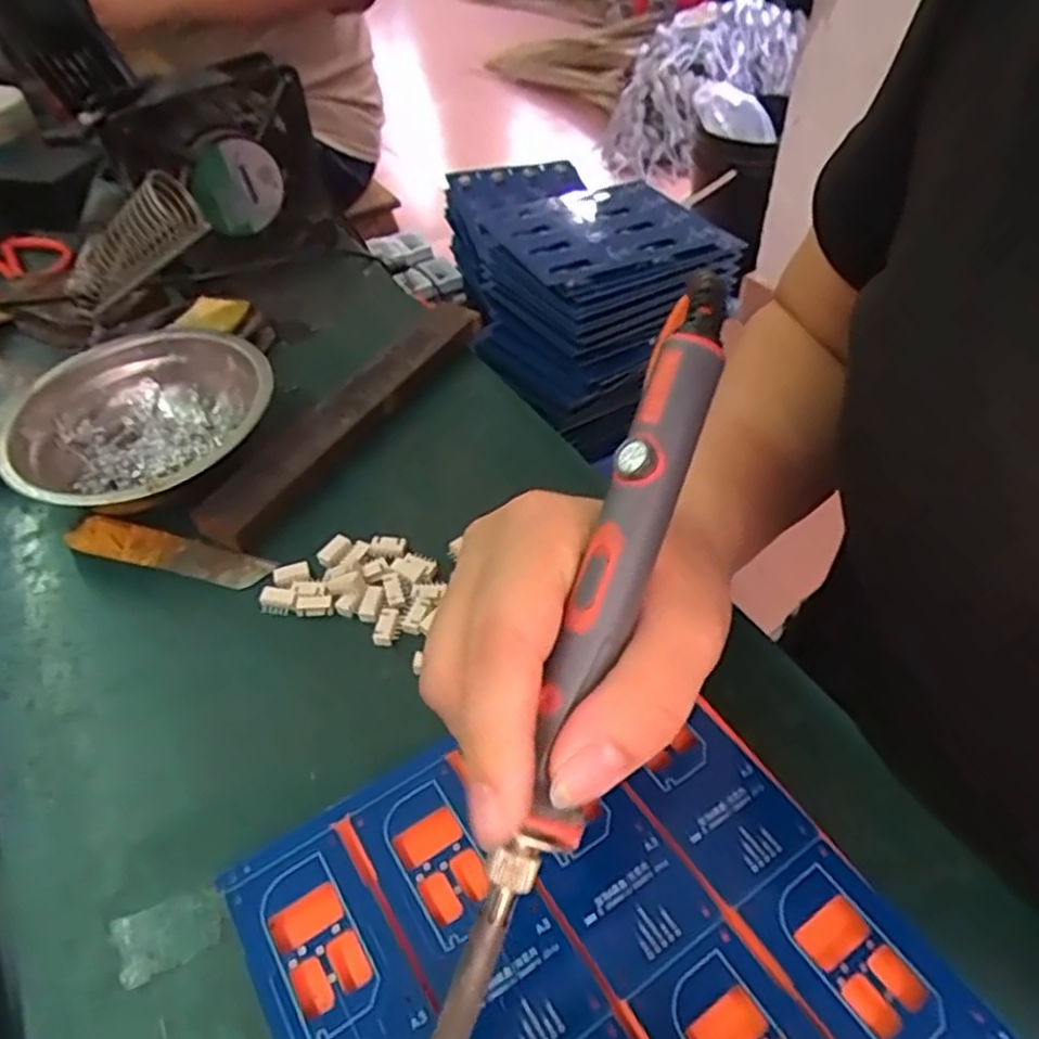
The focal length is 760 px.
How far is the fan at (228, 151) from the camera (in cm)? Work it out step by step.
Edges: (102, 145), (301, 85)
Physical size ≈ 13.1 cm
Size in the image = √((301 − 102)² + (145 − 85)²) = 208 px
Depth = focal length × physical size ÷ size in the image = 760 × 13.1 ÷ 208 = 47.9 cm
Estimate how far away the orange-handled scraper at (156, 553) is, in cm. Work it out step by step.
Edges: (73, 530), (268, 576)
Physical size ≈ 9.4 cm
Size in the image = √((268 − 73)² + (576 − 530)²) = 200 px
Depth = focal length × physical size ÷ size in the image = 760 × 9.4 ÷ 200 = 35.7 cm
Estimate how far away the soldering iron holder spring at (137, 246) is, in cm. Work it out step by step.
Edges: (65, 295), (191, 194)
Physical size ≈ 9.0 cm
Size in the image = √((191 − 65)² + (295 − 194)²) = 161 px
Depth = focal length × physical size ÷ size in the image = 760 × 9.0 ÷ 161 = 42.5 cm
